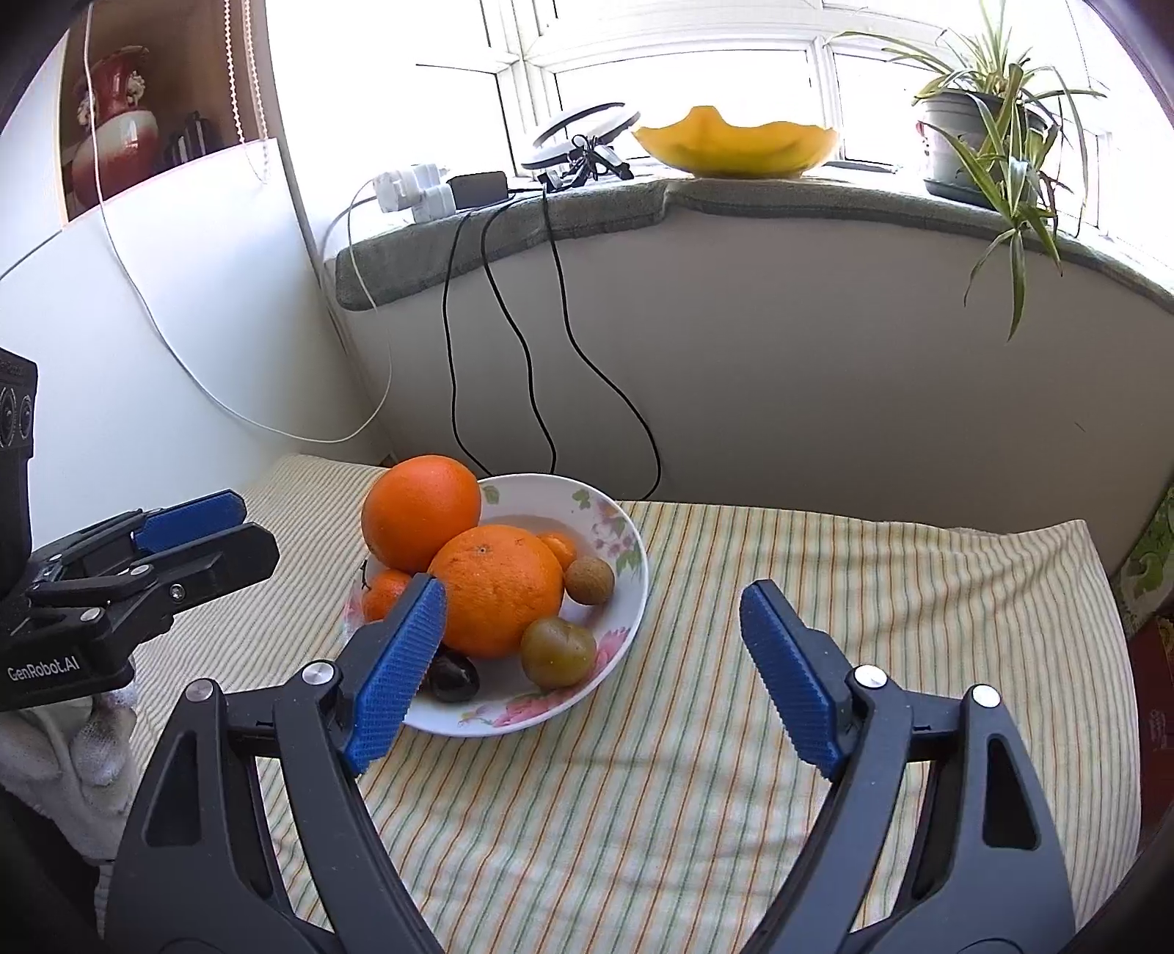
The width of the brown fruit @ (588, 581) is 2.5 cm.
Of the white plate @ (532, 501) and the brown fruit @ (588, 581), the shallower in depth is the brown fruit.
Between the white plate @ (532, 501) and the brown fruit @ (588, 581), the distance is 9.0 cm.
